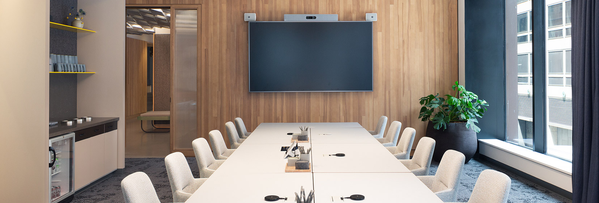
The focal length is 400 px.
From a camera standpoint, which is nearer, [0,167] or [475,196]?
[475,196]

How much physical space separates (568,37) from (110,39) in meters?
5.57

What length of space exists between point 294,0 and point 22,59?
13.5 ft

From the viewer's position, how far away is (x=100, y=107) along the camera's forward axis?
5.50 meters

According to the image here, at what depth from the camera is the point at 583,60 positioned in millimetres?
3442

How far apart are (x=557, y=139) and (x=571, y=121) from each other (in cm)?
32

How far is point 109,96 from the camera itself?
5472 mm

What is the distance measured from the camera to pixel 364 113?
6.92 meters

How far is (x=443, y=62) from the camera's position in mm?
6854

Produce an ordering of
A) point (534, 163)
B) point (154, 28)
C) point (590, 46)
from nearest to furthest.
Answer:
point (590, 46) < point (534, 163) < point (154, 28)

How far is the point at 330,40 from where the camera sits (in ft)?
22.1

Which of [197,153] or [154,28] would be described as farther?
[154,28]

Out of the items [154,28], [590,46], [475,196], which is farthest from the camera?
[154,28]

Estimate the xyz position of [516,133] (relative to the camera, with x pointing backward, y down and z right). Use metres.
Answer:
(-5.58, 0.45, 3.06)

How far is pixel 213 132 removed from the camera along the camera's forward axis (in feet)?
13.4

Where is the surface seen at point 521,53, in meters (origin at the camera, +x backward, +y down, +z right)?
(-5.34, -0.64, 3.00)

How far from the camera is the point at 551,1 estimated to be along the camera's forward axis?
4663mm

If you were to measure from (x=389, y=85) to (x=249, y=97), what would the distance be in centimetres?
240

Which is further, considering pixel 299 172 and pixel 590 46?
pixel 590 46

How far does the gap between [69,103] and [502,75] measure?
598cm

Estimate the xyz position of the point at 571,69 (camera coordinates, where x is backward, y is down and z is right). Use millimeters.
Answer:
(-3733, -302, 2586)

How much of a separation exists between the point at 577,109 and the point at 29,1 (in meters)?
5.13

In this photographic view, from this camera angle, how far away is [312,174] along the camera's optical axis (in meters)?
2.63
